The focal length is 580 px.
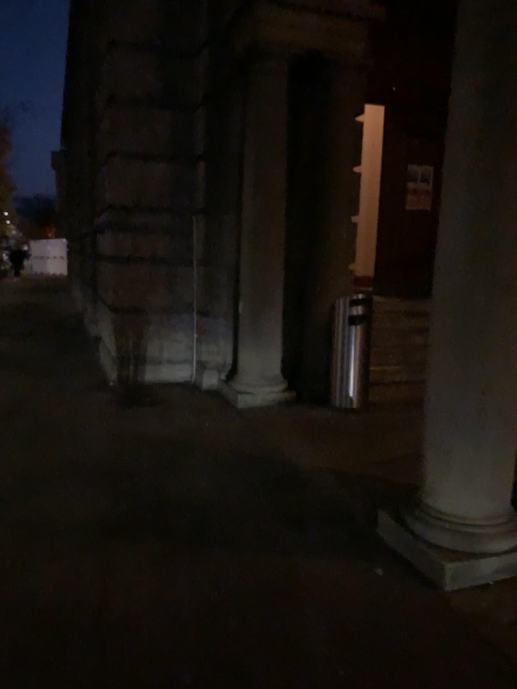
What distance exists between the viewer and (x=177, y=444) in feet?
13.8

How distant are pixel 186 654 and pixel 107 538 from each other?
93 cm

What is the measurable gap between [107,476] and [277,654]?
6.05 ft

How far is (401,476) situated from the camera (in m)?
3.69

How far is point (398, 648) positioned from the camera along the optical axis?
2.08 meters

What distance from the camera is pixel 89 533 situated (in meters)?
2.88

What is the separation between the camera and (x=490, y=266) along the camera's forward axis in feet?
7.84

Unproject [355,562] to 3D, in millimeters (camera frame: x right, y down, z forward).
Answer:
(449, 1035, 2650)

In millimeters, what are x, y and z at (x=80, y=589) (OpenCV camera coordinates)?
(-735, 1051, 2404)

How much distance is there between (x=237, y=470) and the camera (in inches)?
146

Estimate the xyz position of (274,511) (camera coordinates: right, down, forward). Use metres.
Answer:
(0.09, 0.95, 3.15)

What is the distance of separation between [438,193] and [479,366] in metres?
0.78

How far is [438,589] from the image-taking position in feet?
8.02

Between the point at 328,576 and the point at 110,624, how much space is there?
94cm

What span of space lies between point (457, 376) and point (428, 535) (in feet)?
2.43

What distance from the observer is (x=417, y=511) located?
2.74 metres

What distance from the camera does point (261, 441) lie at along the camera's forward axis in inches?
170
